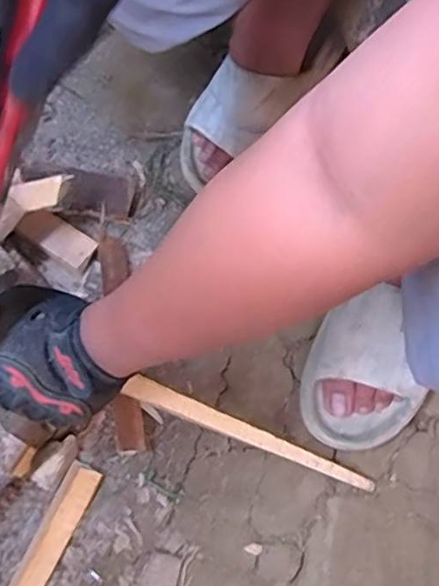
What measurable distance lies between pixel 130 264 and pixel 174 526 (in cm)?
27.8

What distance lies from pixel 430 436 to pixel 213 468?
8.71 inches

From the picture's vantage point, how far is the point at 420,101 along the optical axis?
199mm

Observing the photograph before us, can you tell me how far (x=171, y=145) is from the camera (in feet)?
2.372

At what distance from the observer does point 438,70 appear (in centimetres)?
19.2

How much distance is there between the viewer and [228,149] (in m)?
0.655

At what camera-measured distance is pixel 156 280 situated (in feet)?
1.142

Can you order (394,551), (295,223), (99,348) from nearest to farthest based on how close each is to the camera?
1. (295,223)
2. (99,348)
3. (394,551)

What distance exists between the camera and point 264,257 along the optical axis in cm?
28.4

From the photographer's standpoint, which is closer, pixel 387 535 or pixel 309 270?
pixel 309 270

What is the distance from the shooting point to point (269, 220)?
0.917 ft

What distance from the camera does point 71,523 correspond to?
604 millimetres

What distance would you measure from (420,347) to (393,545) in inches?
8.94

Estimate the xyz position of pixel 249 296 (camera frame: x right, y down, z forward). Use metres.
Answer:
(0.015, 0.002, 0.294)

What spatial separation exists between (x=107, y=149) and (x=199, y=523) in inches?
16.99

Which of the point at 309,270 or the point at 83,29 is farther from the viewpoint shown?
the point at 83,29

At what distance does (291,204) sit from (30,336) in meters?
0.254

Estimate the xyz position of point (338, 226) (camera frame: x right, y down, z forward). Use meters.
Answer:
(0.051, -0.029, 0.255)

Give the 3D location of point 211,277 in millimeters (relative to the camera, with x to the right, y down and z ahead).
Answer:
(-4, -8, 307)

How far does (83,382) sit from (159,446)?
0.219m

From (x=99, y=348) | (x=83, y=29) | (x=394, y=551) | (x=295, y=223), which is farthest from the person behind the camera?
(x=394, y=551)

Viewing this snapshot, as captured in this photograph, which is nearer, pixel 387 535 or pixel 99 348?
pixel 99 348

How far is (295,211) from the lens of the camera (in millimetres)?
268
